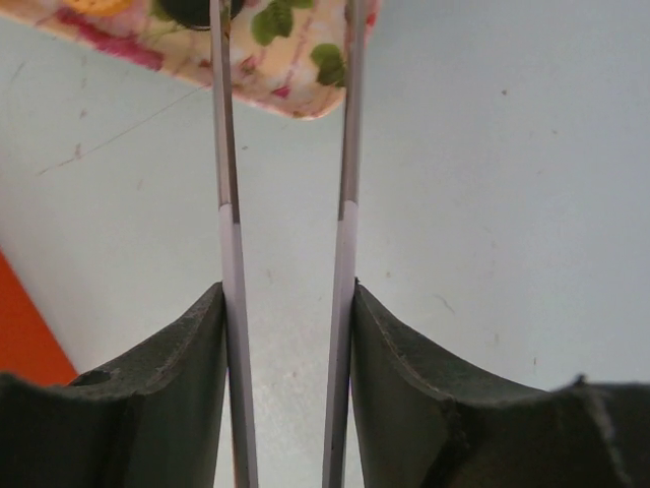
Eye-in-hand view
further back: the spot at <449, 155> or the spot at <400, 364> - the spot at <449, 155>
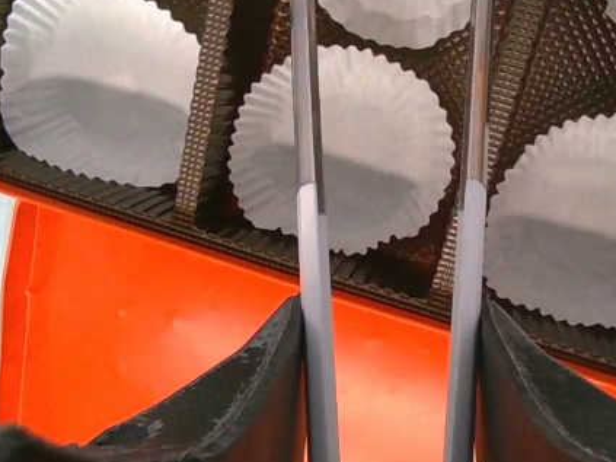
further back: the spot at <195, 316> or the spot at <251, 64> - the spot at <195, 316>
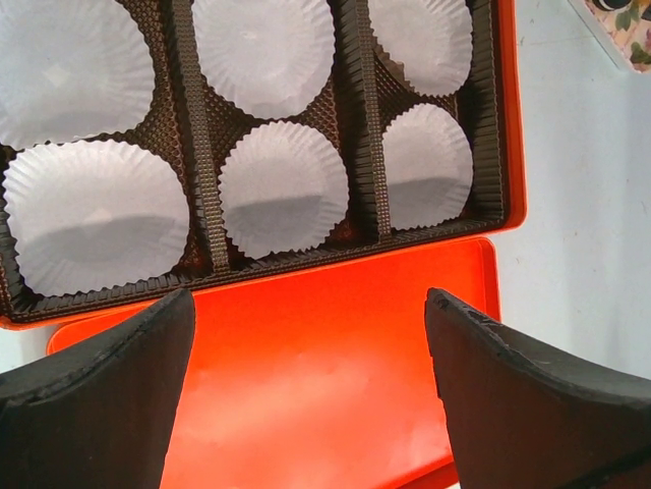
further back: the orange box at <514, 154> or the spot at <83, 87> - the orange box at <514, 154>
